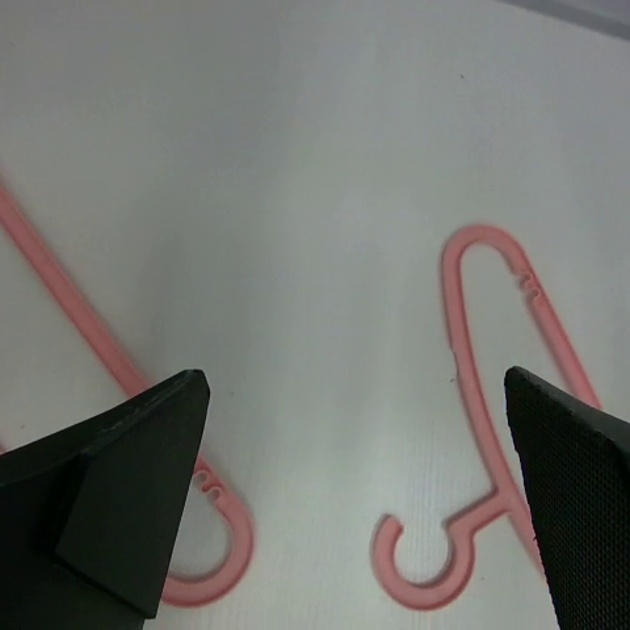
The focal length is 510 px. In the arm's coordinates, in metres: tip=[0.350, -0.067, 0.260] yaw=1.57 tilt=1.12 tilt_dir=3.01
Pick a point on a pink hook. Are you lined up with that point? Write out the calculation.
Pink hook: pixel (436, 593)
Spot straight below the gripper: (269, 414)
Error right in the image ≈ 0.127 m
Error up in the image ≈ -0.130 m
Image right, in the arm's axes = (cos(yaw), sin(yaw)) = (cos(1.57), sin(1.57)) = (0.001, 1.000)
Image up, in the arm's axes = (-sin(yaw), cos(yaw)) = (-1.000, 0.001)
Move = error right * image right + error up * image up = 0.127 * (0.001, 1.000) + (-0.130) * (-1.000, 0.001) = (0.130, 0.127) m
Target = tip + move = (0.350, -0.067) + (0.130, 0.127) = (0.480, 0.060) m
Length of the move = sqrt(0.130^2 + 0.127^2) = 0.182 m
Lined up (within 0.02 m)? 0.182 >= 0.02, so no
